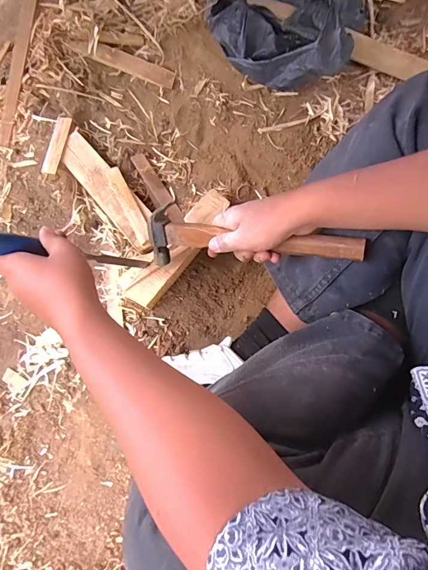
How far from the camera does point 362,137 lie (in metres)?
0.430

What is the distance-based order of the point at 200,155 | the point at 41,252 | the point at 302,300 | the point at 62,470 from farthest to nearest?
1. the point at 200,155
2. the point at 62,470
3. the point at 302,300
4. the point at 41,252

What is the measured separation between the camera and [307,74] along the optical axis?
0.609 m

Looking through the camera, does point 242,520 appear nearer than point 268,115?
Yes

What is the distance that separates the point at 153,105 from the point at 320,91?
303 mm

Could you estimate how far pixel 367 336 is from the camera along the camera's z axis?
16.27 inches

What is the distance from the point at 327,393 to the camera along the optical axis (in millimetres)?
350

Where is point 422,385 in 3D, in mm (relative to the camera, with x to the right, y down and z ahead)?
(208, 100, 366)

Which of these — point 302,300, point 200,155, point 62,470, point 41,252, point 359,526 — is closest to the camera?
point 359,526

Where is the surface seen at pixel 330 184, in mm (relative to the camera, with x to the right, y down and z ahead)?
(117, -102, 367)

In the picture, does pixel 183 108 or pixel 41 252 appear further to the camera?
pixel 183 108

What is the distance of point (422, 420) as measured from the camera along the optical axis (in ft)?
1.194

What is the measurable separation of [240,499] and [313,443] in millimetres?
130

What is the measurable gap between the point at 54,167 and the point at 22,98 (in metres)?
0.159

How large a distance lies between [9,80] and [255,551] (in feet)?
2.506

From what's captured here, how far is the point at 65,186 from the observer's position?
1.990 feet

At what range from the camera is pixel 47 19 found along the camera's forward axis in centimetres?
62.0

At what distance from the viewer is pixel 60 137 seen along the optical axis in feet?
1.921

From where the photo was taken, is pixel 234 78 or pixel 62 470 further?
pixel 234 78

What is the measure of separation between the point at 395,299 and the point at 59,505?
0.549 meters

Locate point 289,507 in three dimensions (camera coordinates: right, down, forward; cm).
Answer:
(4.4, 13.1, 21.5)

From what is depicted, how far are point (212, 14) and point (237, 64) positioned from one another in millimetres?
101

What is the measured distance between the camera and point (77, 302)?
0.322 m
